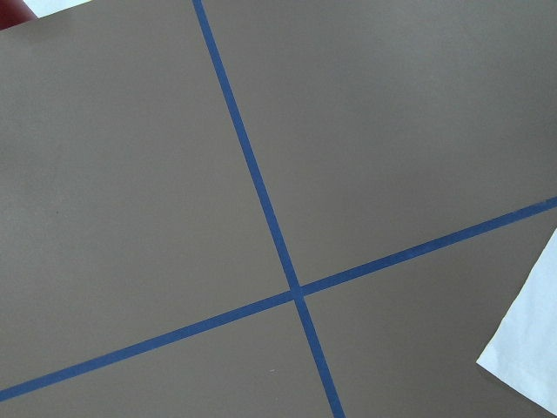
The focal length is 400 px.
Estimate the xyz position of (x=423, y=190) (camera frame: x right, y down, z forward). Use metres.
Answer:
(0.148, -0.022, 0.414)

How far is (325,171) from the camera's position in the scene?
16.58 inches

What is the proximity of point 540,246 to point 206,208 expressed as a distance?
335 millimetres

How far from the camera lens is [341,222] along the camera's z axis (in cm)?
40.9

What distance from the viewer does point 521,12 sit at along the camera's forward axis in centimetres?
45.5

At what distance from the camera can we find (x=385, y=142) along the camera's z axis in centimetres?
42.6

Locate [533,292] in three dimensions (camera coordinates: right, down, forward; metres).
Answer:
(0.245, 0.078, 0.389)

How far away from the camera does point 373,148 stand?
0.425 meters

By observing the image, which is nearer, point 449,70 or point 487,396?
point 487,396

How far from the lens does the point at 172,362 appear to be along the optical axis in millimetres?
385

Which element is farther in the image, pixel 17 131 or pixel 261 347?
pixel 17 131

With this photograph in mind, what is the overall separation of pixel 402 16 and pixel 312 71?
12.3 centimetres

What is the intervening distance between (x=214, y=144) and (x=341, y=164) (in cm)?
13.6

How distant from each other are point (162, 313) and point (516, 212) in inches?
14.43

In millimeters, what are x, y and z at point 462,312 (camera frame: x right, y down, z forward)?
(176, 97, 388)

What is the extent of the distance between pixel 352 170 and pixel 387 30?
170 millimetres

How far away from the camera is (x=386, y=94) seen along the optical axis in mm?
438

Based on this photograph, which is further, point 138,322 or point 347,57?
point 347,57

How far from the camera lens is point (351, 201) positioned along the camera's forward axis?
41.3cm

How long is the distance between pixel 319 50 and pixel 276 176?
0.506 ft

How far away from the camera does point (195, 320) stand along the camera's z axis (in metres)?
0.393
